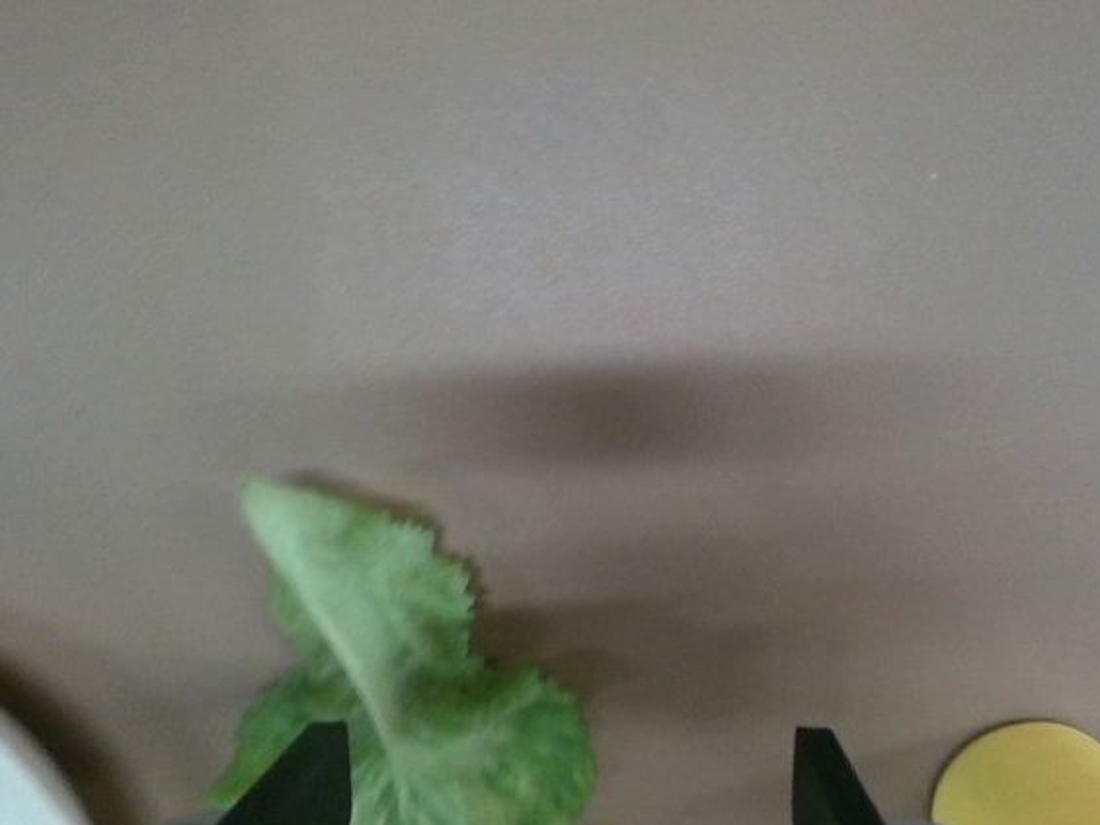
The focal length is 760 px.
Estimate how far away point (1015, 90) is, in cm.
21.2
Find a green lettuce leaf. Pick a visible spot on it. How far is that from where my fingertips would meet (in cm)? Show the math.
Where the fingertips would meet: pixel (579, 746), depth ≈ 16.4 cm
Green lettuce leaf: pixel (471, 749), depth ≈ 23.0 cm
Forward = object depth - fingertip depth = 23.0 - 16.4 = 6.6 cm
Right of the fingertips ≈ -3.7 cm
Down from the fingertips ≈ 2.5 cm
Distance = √(forward² + right² + down²) = √(6.6² + (-3.7)² + 2.5²) = 8.0 cm
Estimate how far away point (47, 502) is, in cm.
22.8
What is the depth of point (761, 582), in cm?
23.7
